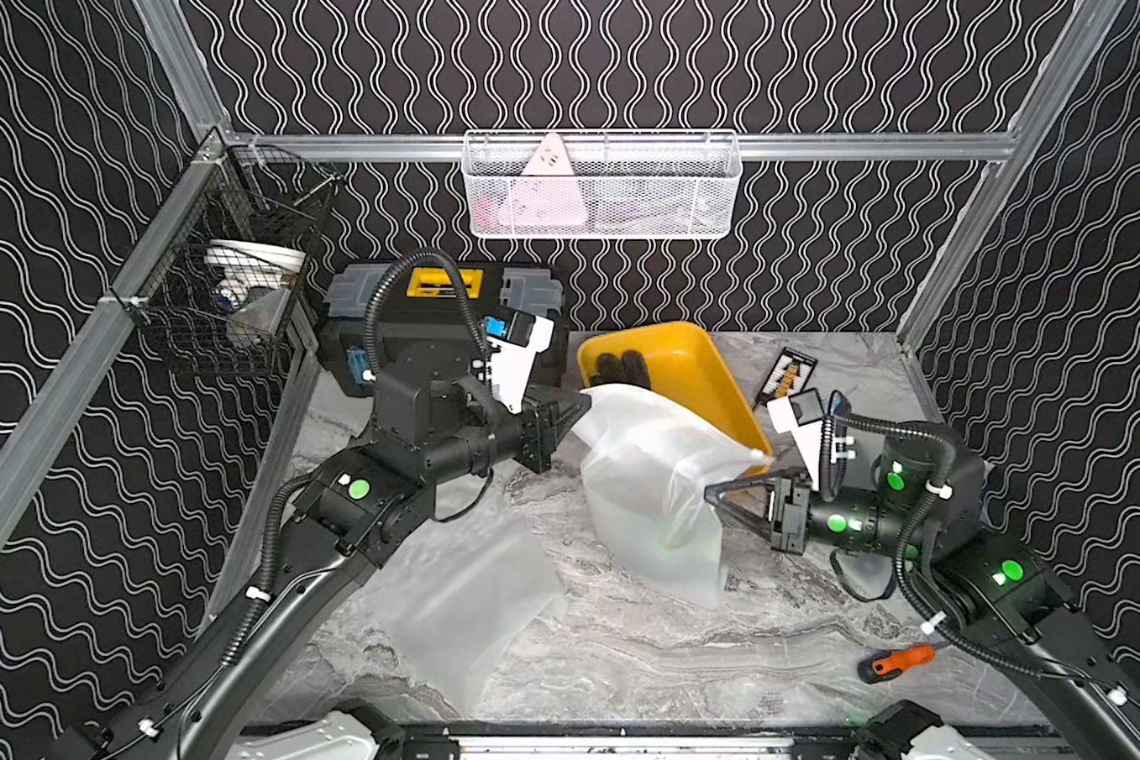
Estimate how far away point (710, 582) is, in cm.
71.9
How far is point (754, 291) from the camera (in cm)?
119.3
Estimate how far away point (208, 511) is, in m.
0.933
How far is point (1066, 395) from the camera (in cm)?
85.2
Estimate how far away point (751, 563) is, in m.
0.940
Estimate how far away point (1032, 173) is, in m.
0.943
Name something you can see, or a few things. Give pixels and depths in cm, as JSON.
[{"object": "pink triangular card", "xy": [546, 193], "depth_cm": 88.0}, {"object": "white wire basket", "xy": [522, 183], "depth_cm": 90.5}, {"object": "black wire basket", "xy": [226, 279], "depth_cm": 88.3}]
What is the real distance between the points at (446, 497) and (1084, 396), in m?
0.896
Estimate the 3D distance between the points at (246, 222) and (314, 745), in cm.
75.1
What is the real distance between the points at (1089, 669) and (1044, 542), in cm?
54.6
